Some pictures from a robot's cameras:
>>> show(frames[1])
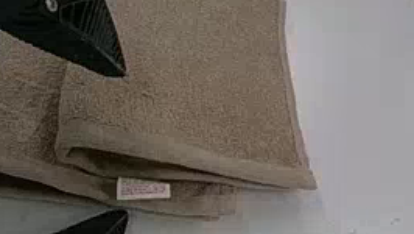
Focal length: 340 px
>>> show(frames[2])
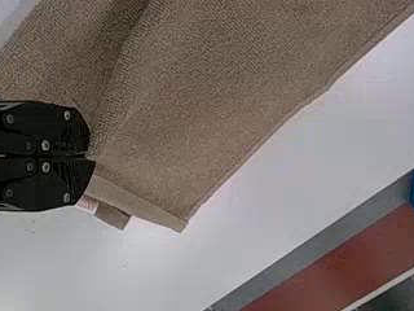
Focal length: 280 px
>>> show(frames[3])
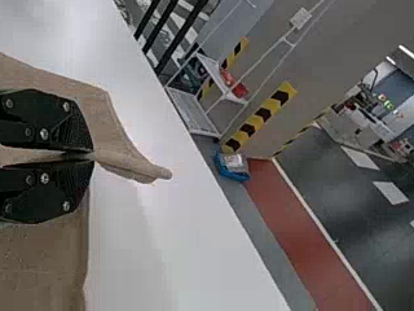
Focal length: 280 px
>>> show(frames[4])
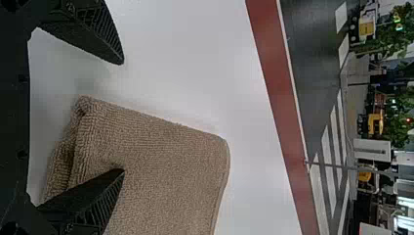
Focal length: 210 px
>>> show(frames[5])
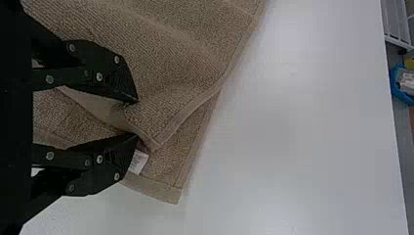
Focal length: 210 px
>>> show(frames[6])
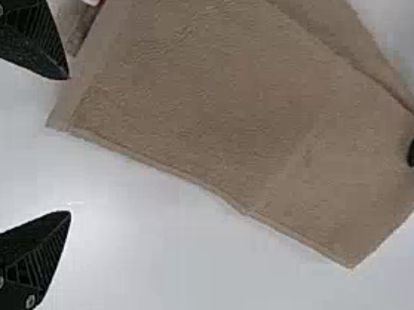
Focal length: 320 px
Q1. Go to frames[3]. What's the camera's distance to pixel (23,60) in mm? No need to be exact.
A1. Roughly 464 mm from the viewpoint.

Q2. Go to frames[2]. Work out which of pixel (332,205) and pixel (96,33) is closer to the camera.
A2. The closer one is pixel (96,33).

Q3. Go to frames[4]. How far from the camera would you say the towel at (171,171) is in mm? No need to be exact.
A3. About 230 mm.

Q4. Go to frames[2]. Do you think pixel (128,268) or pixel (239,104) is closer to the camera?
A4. Closer: pixel (239,104)

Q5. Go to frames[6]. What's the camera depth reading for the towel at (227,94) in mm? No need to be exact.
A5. Maybe 272 mm.

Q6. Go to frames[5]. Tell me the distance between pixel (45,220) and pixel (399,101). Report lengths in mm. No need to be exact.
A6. approx 2180 mm

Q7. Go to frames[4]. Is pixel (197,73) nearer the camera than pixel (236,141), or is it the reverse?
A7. Pixel (197,73) is the nearer one.

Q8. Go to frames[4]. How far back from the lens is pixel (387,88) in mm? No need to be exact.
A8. Its depth is about 9149 mm.

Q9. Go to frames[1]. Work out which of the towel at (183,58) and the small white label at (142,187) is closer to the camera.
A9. The small white label, I think.

